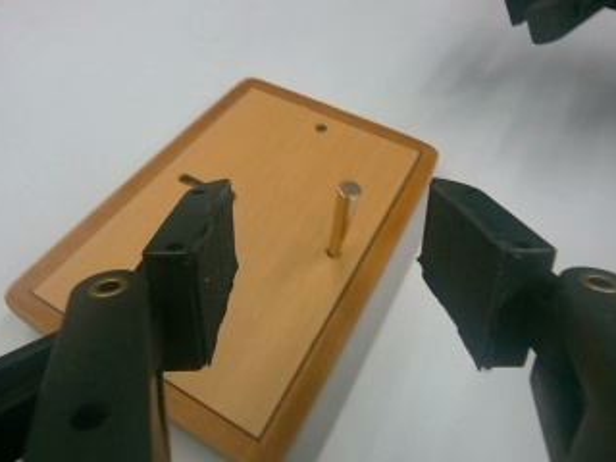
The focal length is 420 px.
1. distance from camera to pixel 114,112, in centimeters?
26.0cm
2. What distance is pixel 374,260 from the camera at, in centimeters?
20.0cm
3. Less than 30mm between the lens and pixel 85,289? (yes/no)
no
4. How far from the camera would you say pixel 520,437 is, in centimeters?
15.6cm
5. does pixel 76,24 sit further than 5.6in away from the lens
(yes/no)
yes
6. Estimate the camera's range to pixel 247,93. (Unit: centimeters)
28.2cm
